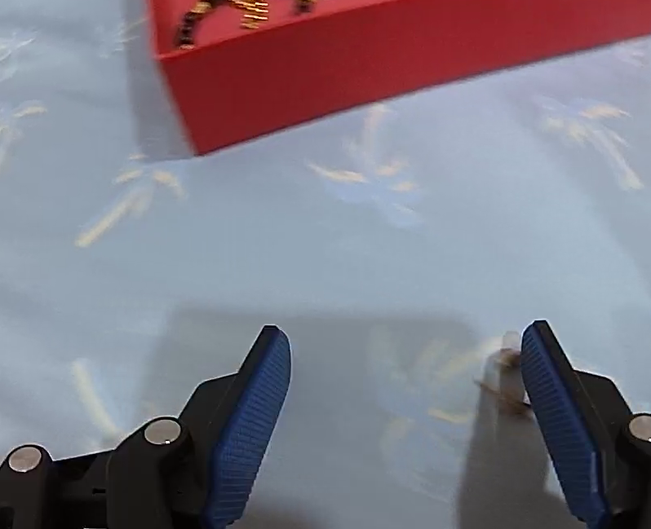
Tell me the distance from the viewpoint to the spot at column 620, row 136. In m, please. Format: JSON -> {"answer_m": 0.170}
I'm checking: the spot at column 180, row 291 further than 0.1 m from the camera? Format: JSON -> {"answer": true}
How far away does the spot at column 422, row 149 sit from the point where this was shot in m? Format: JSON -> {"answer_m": 0.175}
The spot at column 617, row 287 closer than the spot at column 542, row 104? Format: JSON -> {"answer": true}
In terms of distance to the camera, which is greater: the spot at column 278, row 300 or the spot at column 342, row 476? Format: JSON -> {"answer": "spot at column 278, row 300"}
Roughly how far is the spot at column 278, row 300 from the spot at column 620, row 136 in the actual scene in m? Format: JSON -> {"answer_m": 0.146}
